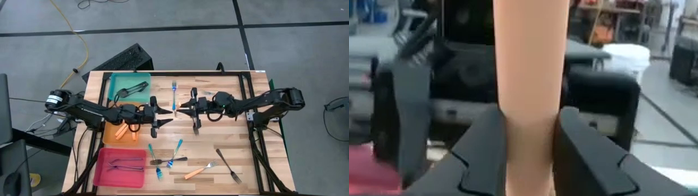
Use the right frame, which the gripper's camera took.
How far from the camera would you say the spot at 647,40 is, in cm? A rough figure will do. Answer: 551
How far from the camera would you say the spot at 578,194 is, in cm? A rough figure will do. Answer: 9
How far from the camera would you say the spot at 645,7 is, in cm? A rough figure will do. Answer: 537
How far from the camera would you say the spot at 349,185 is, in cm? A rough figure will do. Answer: 57
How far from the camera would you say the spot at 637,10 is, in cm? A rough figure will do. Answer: 537
